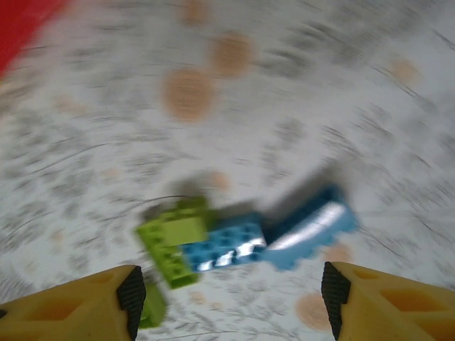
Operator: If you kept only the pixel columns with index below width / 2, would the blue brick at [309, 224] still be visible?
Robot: no
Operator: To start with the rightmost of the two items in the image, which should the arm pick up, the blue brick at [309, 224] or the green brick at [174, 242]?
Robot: the blue brick
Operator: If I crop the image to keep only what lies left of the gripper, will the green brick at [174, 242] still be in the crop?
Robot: yes
